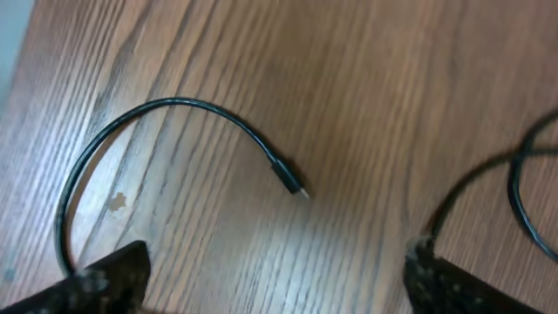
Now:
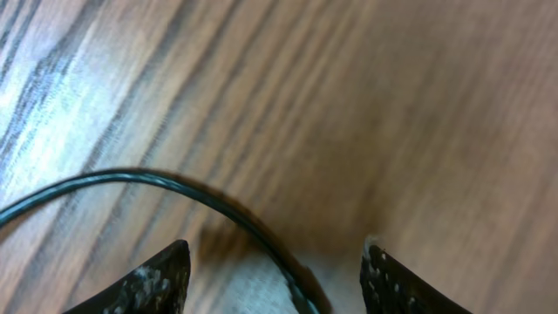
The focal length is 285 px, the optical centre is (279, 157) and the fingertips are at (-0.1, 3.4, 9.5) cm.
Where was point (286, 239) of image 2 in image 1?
[263, 131]
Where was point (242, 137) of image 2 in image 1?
[229, 74]
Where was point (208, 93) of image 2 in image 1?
[207, 52]
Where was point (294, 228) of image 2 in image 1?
[267, 124]
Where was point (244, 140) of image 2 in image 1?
[230, 76]
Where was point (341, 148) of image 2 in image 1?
[287, 72]
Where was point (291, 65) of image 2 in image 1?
[250, 31]
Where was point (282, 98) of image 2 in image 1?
[247, 50]
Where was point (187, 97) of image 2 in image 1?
[196, 55]
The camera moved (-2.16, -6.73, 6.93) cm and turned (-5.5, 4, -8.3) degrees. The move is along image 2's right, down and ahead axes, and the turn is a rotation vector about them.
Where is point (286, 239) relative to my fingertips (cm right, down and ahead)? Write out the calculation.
Same point in image 1: (263, 131)
Lens distortion: small
With the camera's turn undone = (263, 131) rotated by (5.5, -4, 8.3) degrees = (249, 99)
Shift in y = 99 - 239 = -140 px
Pixels from centre = 99 - 157 = -58 px
Depth = (focal length * move down - pixels from centre * move ahead) / shift = (285 * (-6.73) - (-58) * 6.93) / (-140) = (-1918.05 - (-401.94)) / (-140) = -1516.11 / (-140) = 10.8 cm
Right of the camera = (x - centre x) * depth / focal length = (286 - 279) * 10.8 / 285 = 0.3 cm
Down from the camera = (y - centre y) * depth / focal length = (239 - 157) * 10.8 / 285 = 3.1 cm
Offset = (right, down, depth) - fingertips = (0.3, 3.1, 10.8) - (-0.1, 3.4, 9.5) = (0.4, -0.3, 1.3) cm
Between the fingers? maybe
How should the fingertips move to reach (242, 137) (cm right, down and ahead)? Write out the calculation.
Same point in image 1: (229, 74)
Lens distortion: small
With the camera's turn undone = (229, 74) rotated by (5.5, -4, 8.3) degrees = (221, 34)
Shift in y = 34 - 137 = -103 px
Pixels from centre = 34 - 157 = -123 px
Depth = (focal length * move down - pixels from centre * move ahead) / shift = (285 * (-6.73) - (-123) * 6.93) / (-103) = (-1918.05 - (-852.39)) / (-103) = -1065.66 / (-103) = 10.3 cm
Right of the camera = (x - centre x) * depth / focal length = (242 - 279) * 10.3 / 285 = -1.3 cm
Down from the camera = (y - centre y) * depth / focal length = (137 - 157) * 10.3 / 285 = -0.7 cm
Offset = (right, down, depth) - fingertips = (-1.3, -0.7, 10.3) - (-0.1, 3.4, 9.5) = (-1.2, -4.1, 0.8) cm
Between the fingers? no
